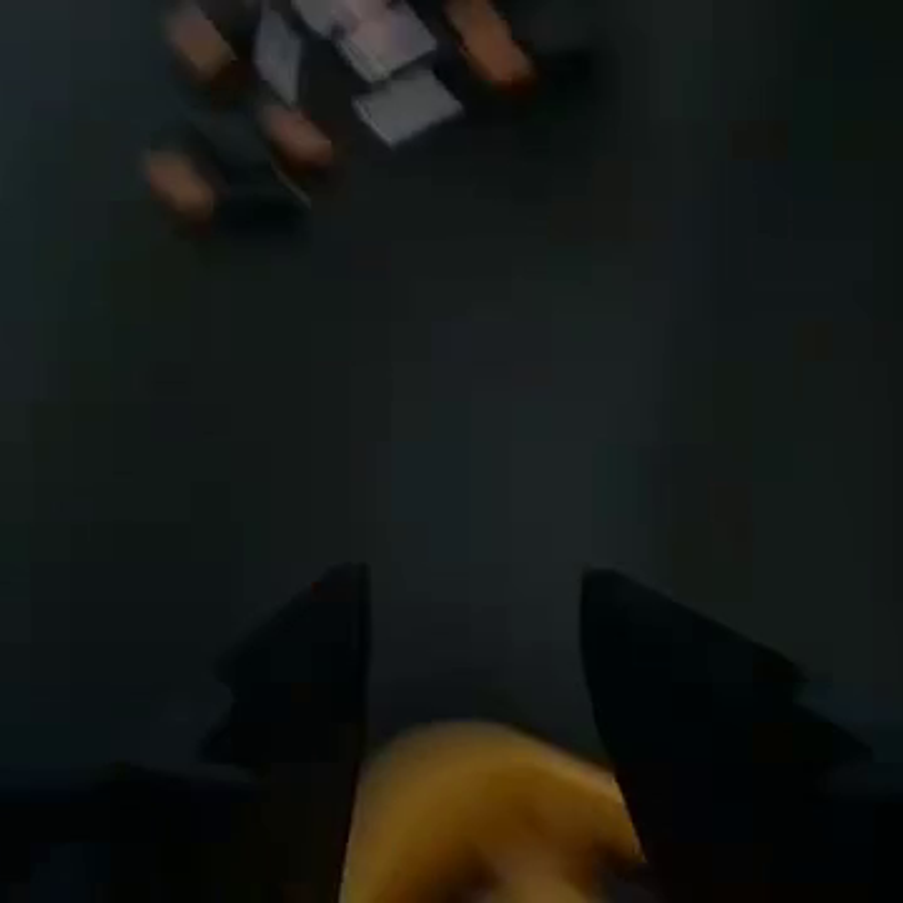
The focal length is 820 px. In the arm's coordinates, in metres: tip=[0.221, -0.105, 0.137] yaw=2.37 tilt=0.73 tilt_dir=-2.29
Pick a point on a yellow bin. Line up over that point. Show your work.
Yellow bin: pixel (467, 803)
Where the gripper would land: (453, 698)
Gap right in the picture ≈ 0.002 m
Gap up in the picture ≈ -0.028 m
Picture right, in the arm's axes = (cos(yaw), sin(yaw)) = (cos(2.37), sin(2.37)) = (-0.717, 0.697)
Picture up, in the arm's axes = (-sin(yaw), cos(yaw)) = (-0.697, -0.717)
Move = gap right * picture right + gap up * picture up = 0.002 * (-0.717, 0.697) + (-0.028) * (-0.697, -0.717) = (0.018, 0.021) m
New position = tip + move = (0.221, -0.105) + (0.018, 0.021) = (0.239, -0.084) m
Length of the move = sqrt(0.018^2 + 0.021^2) = 0.028 m
Lined up before the move (within 0.02 m)? 0.028 >= 0.02, so no
